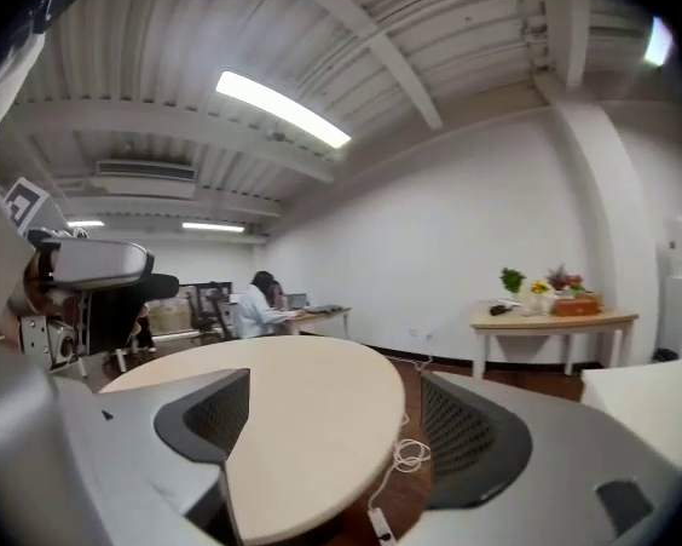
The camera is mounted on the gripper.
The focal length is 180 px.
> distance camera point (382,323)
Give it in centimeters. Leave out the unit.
253
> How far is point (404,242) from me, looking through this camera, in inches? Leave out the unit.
89
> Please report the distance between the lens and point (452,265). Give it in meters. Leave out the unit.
1.88
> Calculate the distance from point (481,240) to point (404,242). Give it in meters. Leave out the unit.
0.91
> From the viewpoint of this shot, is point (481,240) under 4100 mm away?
Yes.
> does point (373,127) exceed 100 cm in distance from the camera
Yes.
